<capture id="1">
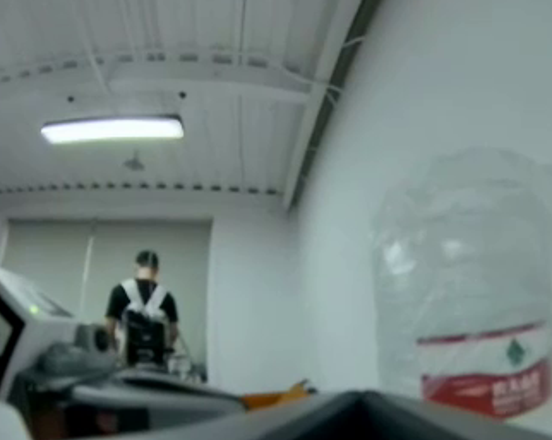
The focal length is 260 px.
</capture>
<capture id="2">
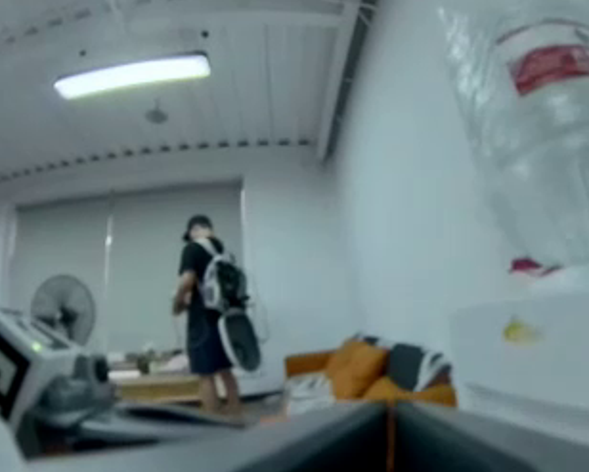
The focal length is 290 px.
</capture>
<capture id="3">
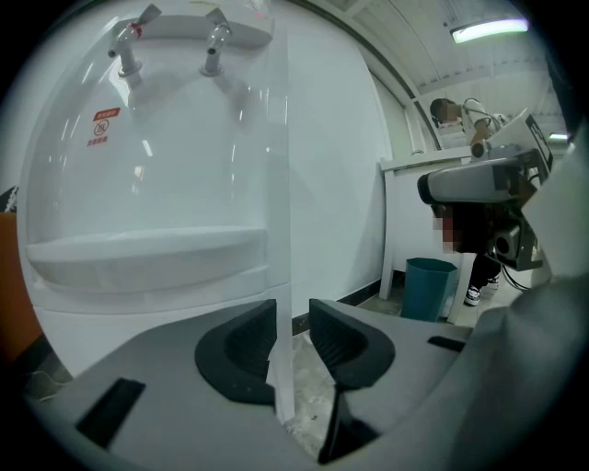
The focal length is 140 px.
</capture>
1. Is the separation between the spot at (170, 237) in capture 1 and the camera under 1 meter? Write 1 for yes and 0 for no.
0
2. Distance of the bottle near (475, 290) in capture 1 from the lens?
0.197 meters, roughly.
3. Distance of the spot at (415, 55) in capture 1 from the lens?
Maybe 0.756 meters.
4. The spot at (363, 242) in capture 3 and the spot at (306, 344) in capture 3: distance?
It comes to 0.519 meters.
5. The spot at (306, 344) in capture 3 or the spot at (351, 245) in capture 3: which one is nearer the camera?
The spot at (306, 344) in capture 3 sits closer.
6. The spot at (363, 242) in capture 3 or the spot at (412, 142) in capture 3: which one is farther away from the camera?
The farther one is the spot at (412, 142) in capture 3.
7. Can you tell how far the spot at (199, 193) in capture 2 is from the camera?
Around 3.652 meters.
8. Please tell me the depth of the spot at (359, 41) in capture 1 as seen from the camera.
1.376 meters or so.
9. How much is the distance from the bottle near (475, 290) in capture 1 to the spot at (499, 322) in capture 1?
About 0.042 meters, straight-line.
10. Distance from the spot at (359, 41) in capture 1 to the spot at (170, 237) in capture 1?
Approximately 3.079 meters.
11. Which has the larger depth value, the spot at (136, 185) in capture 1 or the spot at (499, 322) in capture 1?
The spot at (136, 185) in capture 1 is the more distant one.
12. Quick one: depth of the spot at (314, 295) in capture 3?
It's roughly 0.525 meters from the lens.
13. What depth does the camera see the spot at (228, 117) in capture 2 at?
3.024 meters, roughly.
